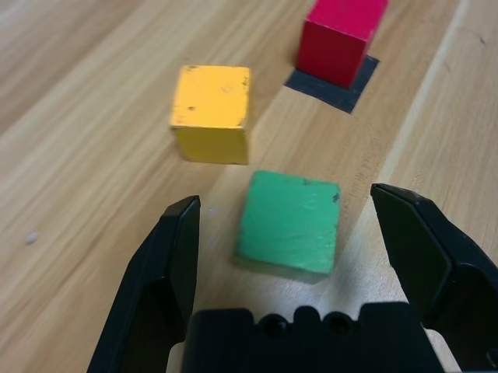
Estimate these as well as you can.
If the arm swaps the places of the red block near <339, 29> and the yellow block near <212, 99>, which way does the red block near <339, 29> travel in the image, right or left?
Left
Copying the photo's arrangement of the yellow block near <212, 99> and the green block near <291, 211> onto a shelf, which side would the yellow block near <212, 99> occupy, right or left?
Left
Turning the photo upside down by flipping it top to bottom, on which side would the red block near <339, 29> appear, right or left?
Right
